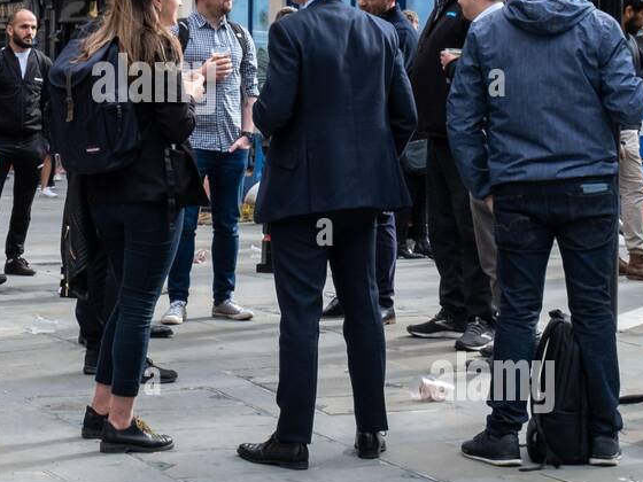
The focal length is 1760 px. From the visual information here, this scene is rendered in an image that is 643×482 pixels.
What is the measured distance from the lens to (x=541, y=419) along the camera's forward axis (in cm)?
696

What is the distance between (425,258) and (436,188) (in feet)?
15.5

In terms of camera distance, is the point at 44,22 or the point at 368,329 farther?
the point at 44,22

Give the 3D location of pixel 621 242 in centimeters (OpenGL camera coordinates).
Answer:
(231, -1, -1391)

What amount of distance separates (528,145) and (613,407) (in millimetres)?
1061

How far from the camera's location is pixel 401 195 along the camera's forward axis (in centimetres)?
693

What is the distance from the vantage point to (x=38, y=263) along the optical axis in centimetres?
1399

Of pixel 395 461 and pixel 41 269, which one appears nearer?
pixel 395 461

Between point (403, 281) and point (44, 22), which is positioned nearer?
point (403, 281)

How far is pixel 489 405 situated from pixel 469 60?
4.61 feet

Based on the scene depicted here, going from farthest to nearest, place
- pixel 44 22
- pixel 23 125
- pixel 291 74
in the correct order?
1. pixel 44 22
2. pixel 23 125
3. pixel 291 74

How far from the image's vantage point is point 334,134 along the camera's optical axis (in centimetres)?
685

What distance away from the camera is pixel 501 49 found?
6.96 m

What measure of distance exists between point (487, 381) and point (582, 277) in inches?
71.7

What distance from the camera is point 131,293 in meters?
6.97

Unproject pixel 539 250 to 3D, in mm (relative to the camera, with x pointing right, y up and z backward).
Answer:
(844, -35, -6985)

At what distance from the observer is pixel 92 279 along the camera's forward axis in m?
8.37

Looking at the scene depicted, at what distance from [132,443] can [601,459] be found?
71.3 inches

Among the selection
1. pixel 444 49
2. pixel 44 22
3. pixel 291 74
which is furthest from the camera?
pixel 44 22

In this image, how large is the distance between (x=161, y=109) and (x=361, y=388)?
53.3 inches

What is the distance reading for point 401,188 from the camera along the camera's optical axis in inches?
273

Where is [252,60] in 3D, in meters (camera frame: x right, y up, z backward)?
(-0.42, 1.11, -10.80)

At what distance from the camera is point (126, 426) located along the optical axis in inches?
275
